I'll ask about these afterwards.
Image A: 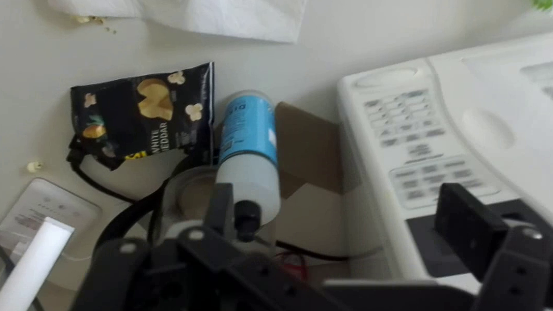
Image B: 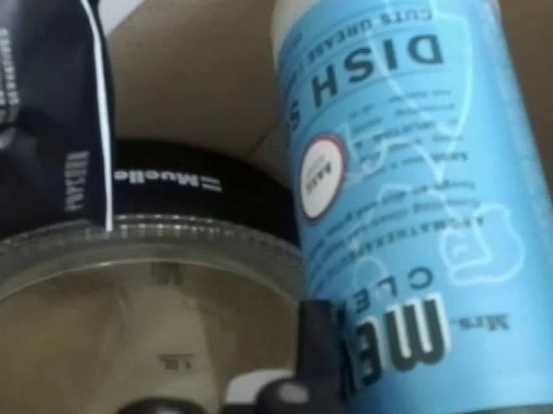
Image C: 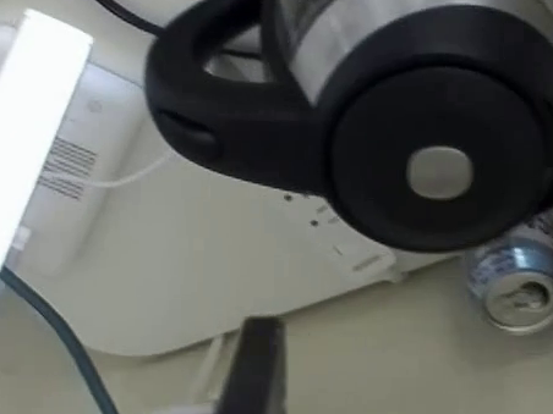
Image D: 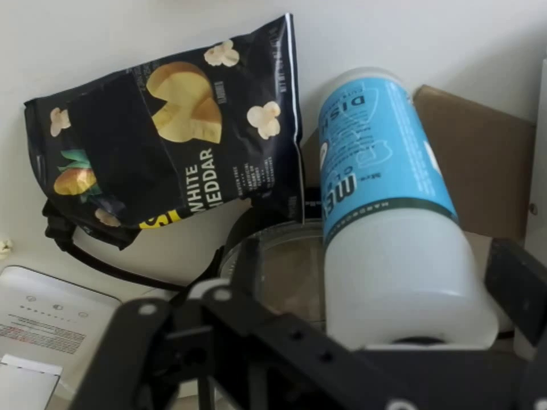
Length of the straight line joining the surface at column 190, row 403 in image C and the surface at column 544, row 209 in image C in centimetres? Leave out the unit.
41.4
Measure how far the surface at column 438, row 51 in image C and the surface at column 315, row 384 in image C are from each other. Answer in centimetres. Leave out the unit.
35.8
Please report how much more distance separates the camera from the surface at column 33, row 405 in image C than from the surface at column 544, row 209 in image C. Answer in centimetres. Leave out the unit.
41.9
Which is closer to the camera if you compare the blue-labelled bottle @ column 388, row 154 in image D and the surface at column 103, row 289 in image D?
blue-labelled bottle @ column 388, row 154 in image D
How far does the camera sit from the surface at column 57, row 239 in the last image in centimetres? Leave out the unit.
34.7
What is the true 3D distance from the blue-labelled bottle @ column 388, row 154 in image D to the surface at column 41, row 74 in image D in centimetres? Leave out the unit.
21.9
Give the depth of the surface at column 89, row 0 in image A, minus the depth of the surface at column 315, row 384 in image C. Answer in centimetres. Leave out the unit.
-26.6
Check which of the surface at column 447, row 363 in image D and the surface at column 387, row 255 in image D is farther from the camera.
surface at column 387, row 255 in image D
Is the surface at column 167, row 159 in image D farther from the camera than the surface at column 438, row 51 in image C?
No.
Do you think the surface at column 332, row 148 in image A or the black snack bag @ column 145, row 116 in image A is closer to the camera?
black snack bag @ column 145, row 116 in image A
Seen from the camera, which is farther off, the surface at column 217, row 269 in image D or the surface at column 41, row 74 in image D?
surface at column 217, row 269 in image D
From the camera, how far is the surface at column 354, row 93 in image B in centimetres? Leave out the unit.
17.3
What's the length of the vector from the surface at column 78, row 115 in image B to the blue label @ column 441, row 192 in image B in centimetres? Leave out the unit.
8.1
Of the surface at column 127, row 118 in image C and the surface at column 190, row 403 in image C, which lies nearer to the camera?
surface at column 127, row 118 in image C
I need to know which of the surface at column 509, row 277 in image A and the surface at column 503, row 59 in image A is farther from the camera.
surface at column 503, row 59 in image A
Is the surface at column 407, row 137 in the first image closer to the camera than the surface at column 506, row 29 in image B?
No.
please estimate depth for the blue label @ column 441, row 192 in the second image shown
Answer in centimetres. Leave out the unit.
15.7
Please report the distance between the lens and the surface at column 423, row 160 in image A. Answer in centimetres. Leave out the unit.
31.1
